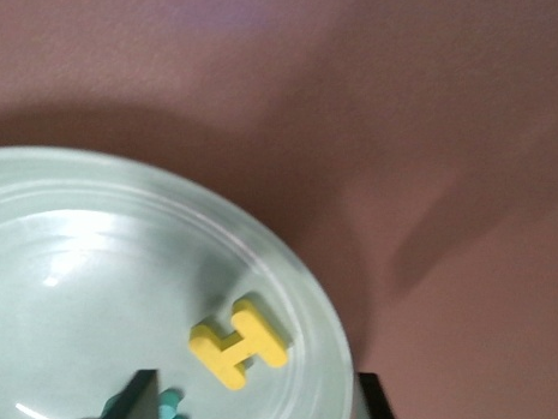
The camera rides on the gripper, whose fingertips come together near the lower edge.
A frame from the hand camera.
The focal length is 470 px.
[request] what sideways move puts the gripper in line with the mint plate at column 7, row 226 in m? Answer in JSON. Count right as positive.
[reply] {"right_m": -0.088}
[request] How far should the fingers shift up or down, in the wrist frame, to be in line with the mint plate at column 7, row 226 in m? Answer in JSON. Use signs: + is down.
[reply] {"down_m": -0.064}
